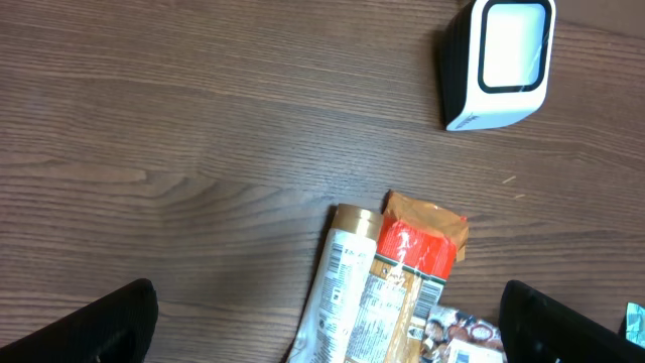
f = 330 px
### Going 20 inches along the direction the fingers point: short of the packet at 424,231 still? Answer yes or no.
No

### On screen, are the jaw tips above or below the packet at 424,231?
Below

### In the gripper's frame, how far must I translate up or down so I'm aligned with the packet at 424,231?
Down 4.6 inches

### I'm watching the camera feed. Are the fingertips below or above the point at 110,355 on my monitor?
Above

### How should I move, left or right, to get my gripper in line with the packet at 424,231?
Right

